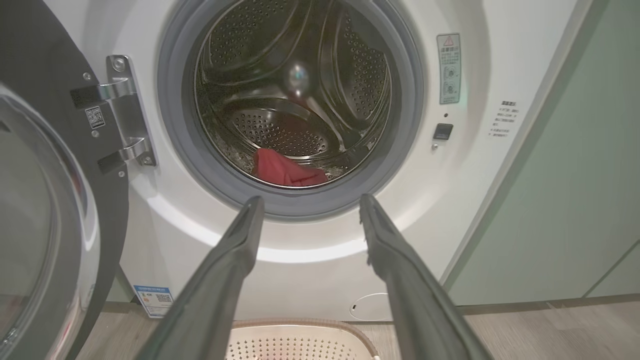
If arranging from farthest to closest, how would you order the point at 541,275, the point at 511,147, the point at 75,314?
the point at 541,275, the point at 511,147, the point at 75,314

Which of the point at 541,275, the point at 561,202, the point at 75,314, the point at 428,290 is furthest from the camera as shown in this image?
the point at 541,275

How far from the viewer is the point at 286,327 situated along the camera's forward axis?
1.396 feet

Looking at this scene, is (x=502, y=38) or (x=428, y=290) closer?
(x=428, y=290)

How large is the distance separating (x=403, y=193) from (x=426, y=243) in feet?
0.360

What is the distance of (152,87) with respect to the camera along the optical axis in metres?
0.282

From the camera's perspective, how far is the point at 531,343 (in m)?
0.557

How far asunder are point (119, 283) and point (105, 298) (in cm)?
21.2

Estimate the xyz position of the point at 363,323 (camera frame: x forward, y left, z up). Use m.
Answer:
(0.572, -0.107, -0.356)

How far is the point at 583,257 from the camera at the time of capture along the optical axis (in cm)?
48.5

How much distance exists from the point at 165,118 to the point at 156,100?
0.024 m

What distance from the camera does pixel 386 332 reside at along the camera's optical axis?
0.560m

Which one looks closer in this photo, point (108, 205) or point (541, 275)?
point (108, 205)

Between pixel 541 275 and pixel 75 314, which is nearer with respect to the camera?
pixel 75 314

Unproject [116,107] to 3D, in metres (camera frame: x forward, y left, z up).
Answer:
(0.270, 0.229, 0.075)

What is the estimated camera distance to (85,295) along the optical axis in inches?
7.09

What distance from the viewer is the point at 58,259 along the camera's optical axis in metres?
0.195

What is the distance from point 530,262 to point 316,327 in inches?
17.40

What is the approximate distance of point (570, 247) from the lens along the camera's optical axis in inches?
18.17

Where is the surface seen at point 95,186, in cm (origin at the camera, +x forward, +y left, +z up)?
(25.2, 23.7, -1.4)

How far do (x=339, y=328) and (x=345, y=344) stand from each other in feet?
0.108

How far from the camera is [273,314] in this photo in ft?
1.689

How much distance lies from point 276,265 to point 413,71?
370 millimetres
